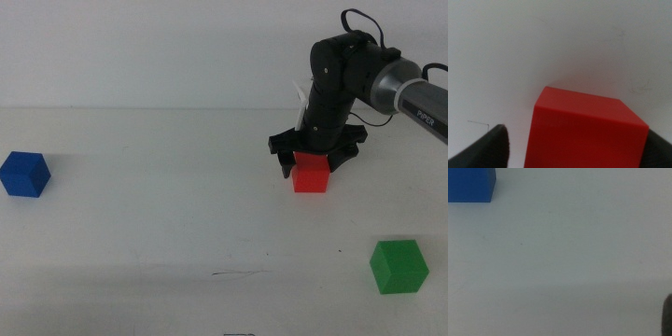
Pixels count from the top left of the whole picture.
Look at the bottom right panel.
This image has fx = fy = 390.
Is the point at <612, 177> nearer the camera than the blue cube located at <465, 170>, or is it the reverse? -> The blue cube located at <465, 170>.
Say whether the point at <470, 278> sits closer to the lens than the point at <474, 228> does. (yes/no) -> Yes.
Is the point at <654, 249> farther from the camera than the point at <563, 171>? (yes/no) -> No.
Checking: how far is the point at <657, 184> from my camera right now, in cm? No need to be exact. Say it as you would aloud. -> Forty-two centimetres.
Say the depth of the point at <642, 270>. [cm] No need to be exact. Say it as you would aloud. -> Thirty-two centimetres.
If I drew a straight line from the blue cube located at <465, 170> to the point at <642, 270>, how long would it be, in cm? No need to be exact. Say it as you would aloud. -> Eighteen centimetres.
